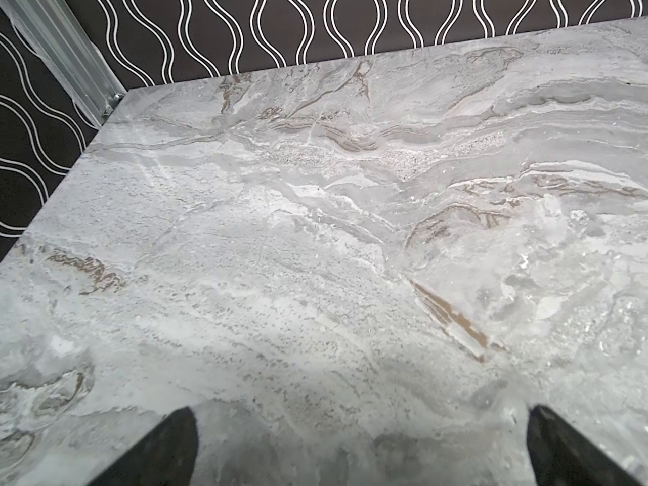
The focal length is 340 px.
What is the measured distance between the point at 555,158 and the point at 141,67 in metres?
0.456

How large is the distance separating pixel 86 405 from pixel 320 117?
0.795ft

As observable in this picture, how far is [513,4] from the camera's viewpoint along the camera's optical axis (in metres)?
0.347

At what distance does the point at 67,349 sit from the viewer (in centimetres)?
20.5

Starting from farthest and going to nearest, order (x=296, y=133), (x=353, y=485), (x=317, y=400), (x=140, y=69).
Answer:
(x=140, y=69)
(x=296, y=133)
(x=317, y=400)
(x=353, y=485)

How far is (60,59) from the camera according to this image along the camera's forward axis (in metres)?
0.405

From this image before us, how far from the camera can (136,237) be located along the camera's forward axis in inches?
9.88

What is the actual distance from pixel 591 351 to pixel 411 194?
128mm

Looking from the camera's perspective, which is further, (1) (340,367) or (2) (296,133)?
(2) (296,133)

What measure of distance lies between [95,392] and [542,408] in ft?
0.653

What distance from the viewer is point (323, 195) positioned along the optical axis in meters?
0.239

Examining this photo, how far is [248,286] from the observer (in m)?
0.204

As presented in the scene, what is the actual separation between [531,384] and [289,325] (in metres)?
0.118

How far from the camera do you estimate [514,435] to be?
12.9cm

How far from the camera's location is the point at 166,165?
30.1cm

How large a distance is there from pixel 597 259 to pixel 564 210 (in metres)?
0.035

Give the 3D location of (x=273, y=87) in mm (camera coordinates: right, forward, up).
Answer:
(-48, 351, 147)

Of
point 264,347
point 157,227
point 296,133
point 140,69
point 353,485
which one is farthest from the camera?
point 140,69

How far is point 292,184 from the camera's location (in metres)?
0.253

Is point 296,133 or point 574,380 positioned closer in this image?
point 574,380

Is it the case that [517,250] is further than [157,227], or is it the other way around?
[157,227]

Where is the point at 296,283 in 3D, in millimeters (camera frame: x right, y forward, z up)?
(-14, 198, -22)

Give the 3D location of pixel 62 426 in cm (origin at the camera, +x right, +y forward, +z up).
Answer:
(-12.1, 17.7, -8.1)
